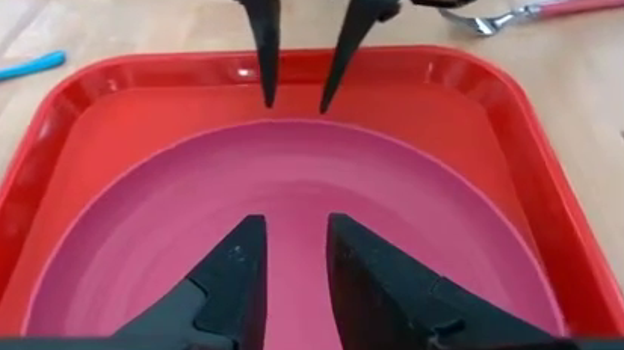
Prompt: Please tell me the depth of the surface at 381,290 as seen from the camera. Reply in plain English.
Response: The camera is separated from the surface at 381,290 by 2.9 inches.

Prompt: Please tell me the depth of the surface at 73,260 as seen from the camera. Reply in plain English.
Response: The camera is separated from the surface at 73,260 by 10.5 inches.

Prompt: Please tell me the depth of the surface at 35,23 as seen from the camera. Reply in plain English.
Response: The camera is separated from the surface at 35,23 by 17.9 inches.

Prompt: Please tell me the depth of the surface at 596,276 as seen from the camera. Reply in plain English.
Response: The camera is separated from the surface at 596,276 by 10.0 inches.

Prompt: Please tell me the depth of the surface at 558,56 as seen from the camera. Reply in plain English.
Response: The camera is separated from the surface at 558,56 by 16.6 inches.

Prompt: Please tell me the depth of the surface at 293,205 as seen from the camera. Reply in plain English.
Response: The camera is separated from the surface at 293,205 by 11.8 inches.

